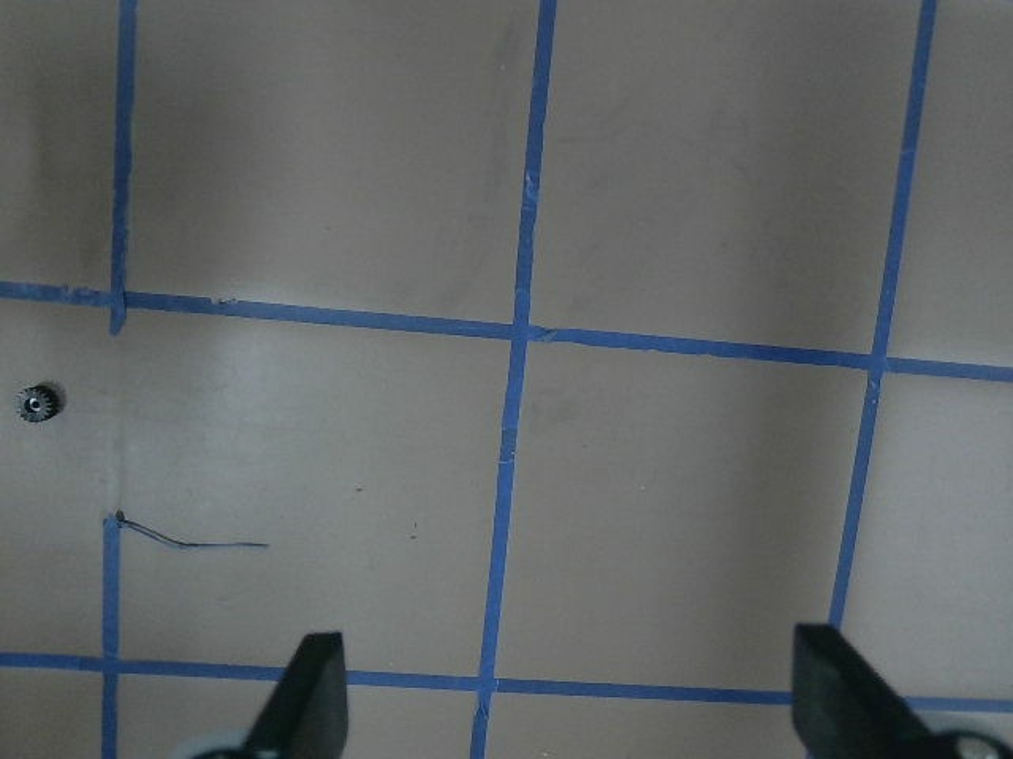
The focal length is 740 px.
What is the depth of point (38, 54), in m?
0.426
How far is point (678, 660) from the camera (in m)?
0.507
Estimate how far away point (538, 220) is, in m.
0.459
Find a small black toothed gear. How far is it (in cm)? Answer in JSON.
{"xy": [40, 404], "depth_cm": 44.8}
